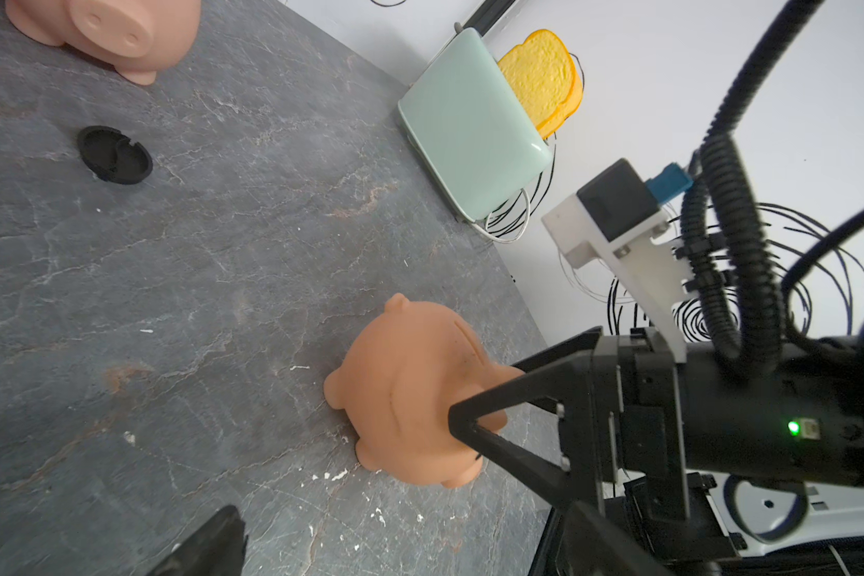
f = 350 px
how far should the hand go to the side and up or down to be in front of the pink pig seen at (140, 35)
A) right: 0.15 metres and down: 0.13 metres
B) left: 0.15 metres and up: 0.13 metres
C) left: 0.15 metres and down: 0.13 metres
D) right: 0.15 metres and up: 0.13 metres
B
How much farther forward along the approach axis is the pink pig seen at (140, 35) than the fingertips?
A) 0.10 metres
B) 0.18 metres
C) 0.34 metres
B
